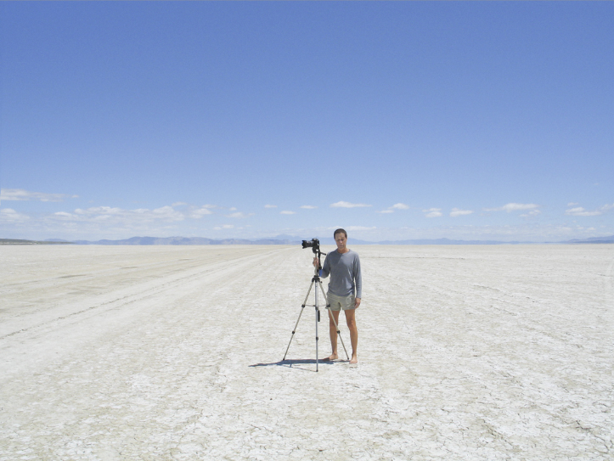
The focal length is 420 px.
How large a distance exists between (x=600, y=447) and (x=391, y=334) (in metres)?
4.82

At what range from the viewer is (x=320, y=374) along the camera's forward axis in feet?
20.3

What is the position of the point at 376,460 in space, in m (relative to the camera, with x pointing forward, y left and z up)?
(3.78, -0.62, -2.05)

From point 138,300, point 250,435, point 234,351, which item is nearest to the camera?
point 250,435

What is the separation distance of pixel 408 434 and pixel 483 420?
95cm

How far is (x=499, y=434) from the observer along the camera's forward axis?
14.1 feet

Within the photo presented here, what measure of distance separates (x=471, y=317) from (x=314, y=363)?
558cm

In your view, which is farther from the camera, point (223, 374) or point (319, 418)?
point (223, 374)

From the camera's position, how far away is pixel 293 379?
595 centimetres

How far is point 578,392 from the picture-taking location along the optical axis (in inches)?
214

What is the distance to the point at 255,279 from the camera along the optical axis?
20.0 meters

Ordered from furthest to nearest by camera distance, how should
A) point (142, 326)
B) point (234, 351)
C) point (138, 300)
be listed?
1. point (138, 300)
2. point (142, 326)
3. point (234, 351)

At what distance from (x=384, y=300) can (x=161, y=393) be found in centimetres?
914

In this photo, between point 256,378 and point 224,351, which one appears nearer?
point 256,378

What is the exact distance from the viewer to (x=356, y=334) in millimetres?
6770

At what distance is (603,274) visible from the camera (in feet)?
76.2

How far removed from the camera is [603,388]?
562cm

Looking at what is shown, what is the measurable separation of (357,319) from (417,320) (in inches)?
56.6

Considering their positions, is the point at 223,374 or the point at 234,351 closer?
the point at 223,374

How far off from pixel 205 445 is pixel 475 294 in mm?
12673

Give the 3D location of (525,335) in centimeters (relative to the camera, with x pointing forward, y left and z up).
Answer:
(855, -441, -213)

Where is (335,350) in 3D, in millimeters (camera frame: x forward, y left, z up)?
(6906, -457, -1952)

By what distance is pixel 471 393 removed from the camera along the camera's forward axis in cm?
538
